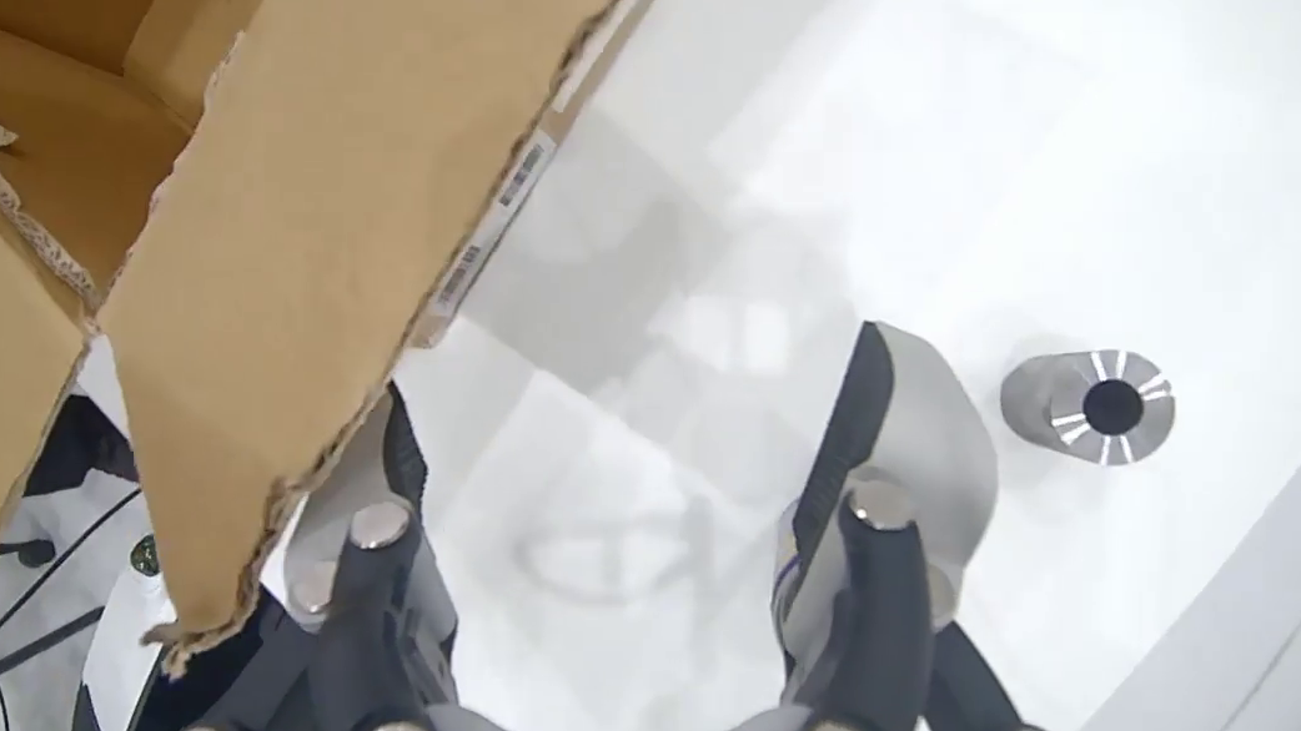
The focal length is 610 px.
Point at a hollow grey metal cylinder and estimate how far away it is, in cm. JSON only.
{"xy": [1104, 407], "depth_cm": 19.0}
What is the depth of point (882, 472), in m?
0.09
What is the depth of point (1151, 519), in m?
0.23
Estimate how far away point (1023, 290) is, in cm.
24.3
